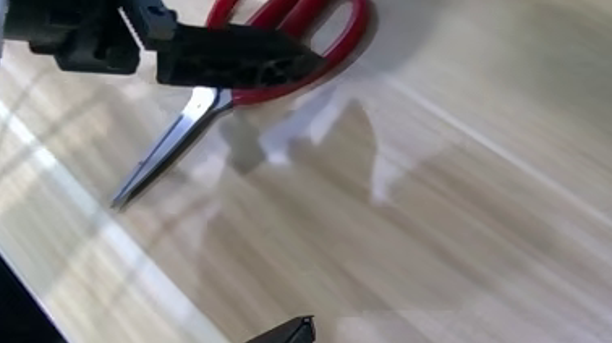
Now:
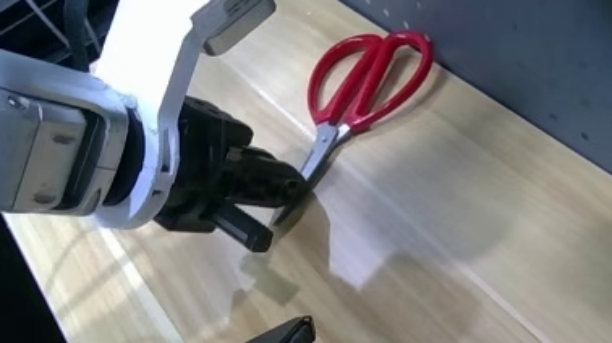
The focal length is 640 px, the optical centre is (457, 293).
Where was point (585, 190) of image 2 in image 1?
out of view
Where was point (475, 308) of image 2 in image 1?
[409, 129]
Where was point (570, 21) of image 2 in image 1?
out of view
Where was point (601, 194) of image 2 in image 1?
out of view
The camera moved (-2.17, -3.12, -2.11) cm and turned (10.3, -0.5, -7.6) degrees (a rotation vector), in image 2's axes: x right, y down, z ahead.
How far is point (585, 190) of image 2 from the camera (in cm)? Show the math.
Match in image 1: out of view, so can't triangulate
Estimated depth ≈ 34.1 cm
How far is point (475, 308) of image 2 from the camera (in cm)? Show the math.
Match in image 1: (409, 129)
Lens distortion: small
Corrected for the turn = (409, 129) rotated by (-10.3, 0.5, 7.6) degrees = (430, 243)
Parallax in y = 243 - 308 = -65 px
Pixels from centre = 243 - 293 = -50 px
Depth = (focal length × move down - pixels from centre × move ahead) / parallax = (640 × (-3.12) - (-50) × (-2.11)) / (-65) = (-1996.8 - 105.5) / (-65) = -2102.3 / (-65) = 32.3 cm
